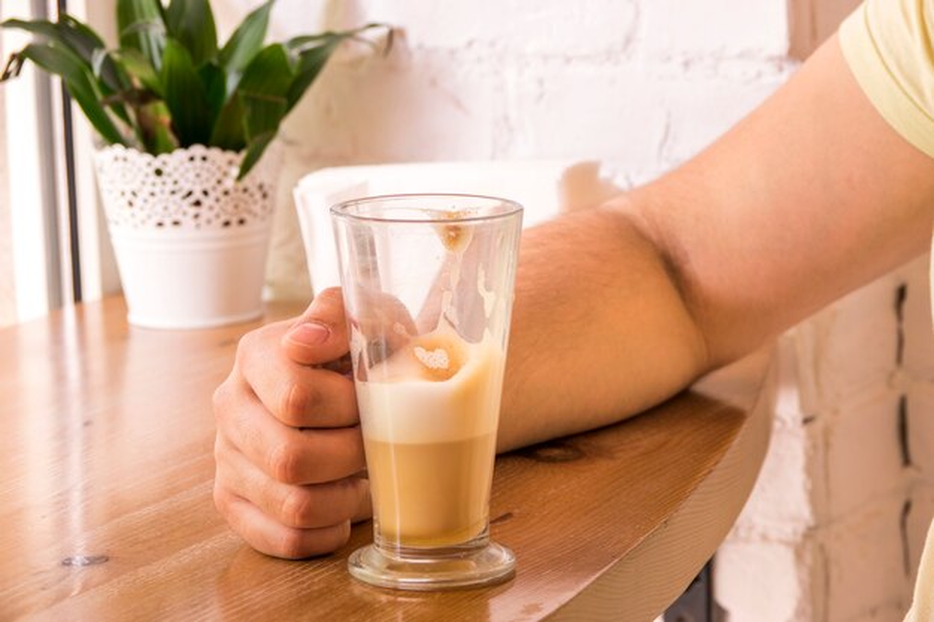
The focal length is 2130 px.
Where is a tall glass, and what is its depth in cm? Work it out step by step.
Position in the image: (430, 379)
Edge pixels: (427, 197), (433, 588)
Apparent span = sqrt((433 - 427)**2 + (588 - 197)**2) = 391 px
Real span ~ 15.2 cm
Depth = focal length * real span / apparent span = 2130 * 15.2 / 391 = 82.8 cm
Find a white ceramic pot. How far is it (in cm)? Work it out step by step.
Position in the image: (188, 233)
Edge pixels: (152, 155), (227, 322)
Apparent span = sqrt((227 - 152)**2 + (322 - 155)**2) = 183 px
Real span ~ 12.4 cm
Depth = focal length * real span / apparent span = 2130 * 12.4 / 183 = 144.3 cm
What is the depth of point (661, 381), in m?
1.103
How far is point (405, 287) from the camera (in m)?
0.816
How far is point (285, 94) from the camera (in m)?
1.440
